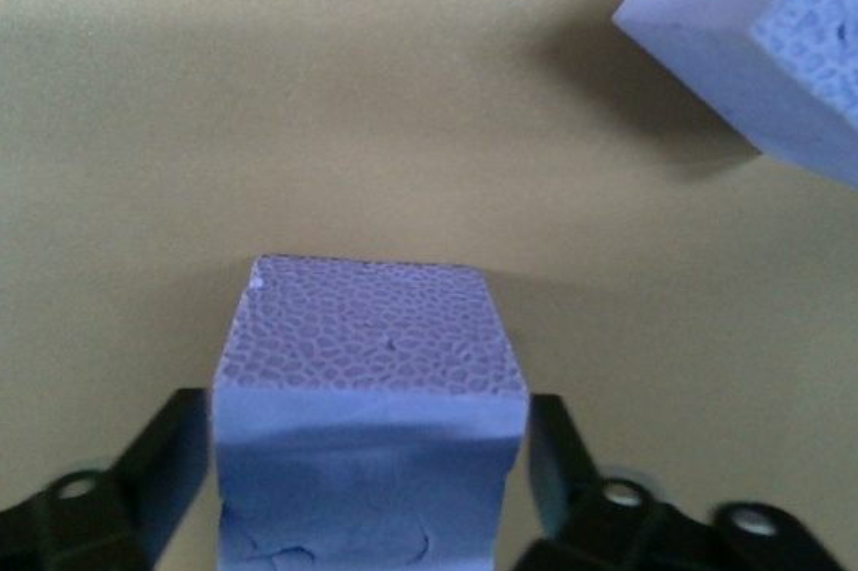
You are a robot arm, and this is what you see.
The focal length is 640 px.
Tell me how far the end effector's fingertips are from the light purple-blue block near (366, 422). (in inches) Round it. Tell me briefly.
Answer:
About 2in straight-line.
